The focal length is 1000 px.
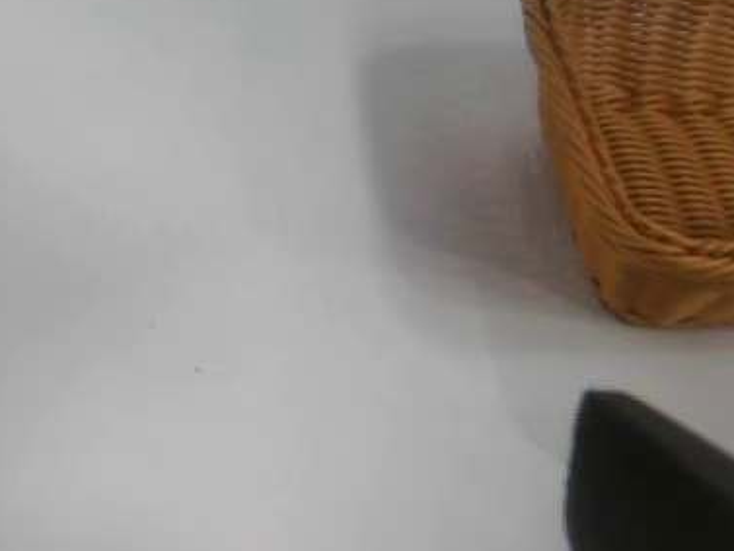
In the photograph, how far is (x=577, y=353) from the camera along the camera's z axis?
447 millimetres

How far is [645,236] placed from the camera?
1.264ft

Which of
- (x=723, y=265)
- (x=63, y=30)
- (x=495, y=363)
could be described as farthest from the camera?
(x=63, y=30)

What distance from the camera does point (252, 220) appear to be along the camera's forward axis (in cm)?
47.5

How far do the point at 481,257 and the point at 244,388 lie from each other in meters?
0.133

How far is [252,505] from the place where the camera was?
1.262 ft

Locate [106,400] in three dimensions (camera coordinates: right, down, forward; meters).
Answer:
(-0.106, 0.051, 0.405)

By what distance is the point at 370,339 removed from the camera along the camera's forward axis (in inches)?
17.29

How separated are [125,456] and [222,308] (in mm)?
82

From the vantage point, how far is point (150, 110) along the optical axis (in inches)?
20.32

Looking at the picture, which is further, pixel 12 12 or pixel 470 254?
pixel 12 12

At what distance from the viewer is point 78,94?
51.8cm

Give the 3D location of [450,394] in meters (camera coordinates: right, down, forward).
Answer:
(0.035, 0.050, 0.427)

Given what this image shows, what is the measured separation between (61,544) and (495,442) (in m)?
0.174

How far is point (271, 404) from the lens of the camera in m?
0.413

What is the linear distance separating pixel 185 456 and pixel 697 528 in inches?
12.50

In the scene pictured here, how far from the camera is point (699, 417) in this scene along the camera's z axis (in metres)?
0.433

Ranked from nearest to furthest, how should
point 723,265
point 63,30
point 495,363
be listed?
point 723,265 < point 495,363 < point 63,30

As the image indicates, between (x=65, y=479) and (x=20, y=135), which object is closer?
(x=65, y=479)

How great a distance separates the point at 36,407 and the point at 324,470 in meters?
0.119

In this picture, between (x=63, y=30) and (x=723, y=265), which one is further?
(x=63, y=30)

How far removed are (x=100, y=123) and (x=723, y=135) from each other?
1.041 ft

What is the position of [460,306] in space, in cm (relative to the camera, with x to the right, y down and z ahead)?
(4.2, 1.4, 45.7)
